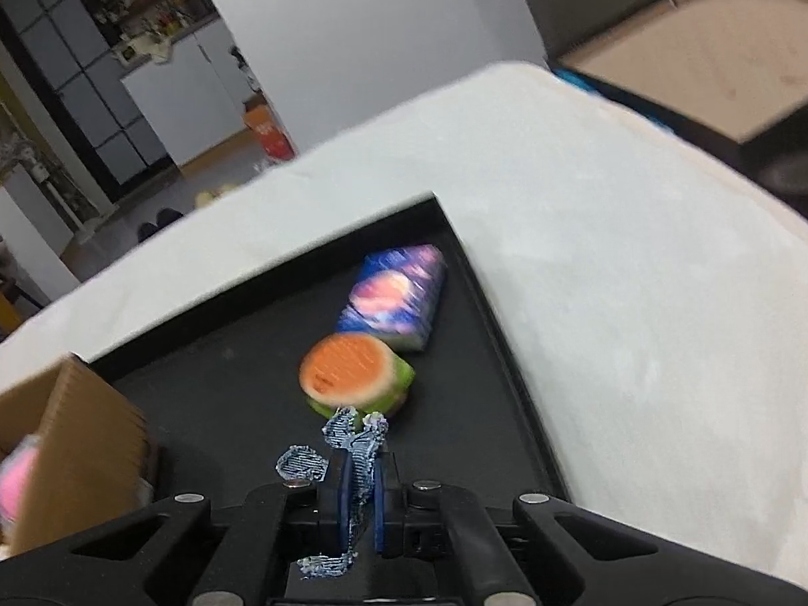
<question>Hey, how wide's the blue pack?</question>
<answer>Edge to edge, the blue pack spans 0.051 m.</answer>
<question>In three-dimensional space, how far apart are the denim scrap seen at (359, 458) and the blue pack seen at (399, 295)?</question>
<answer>Between the denim scrap and the blue pack, the distance is 0.144 m.</answer>
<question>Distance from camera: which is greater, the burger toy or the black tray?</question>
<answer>Of the pair the burger toy and the black tray, the one farther out is the black tray.</answer>
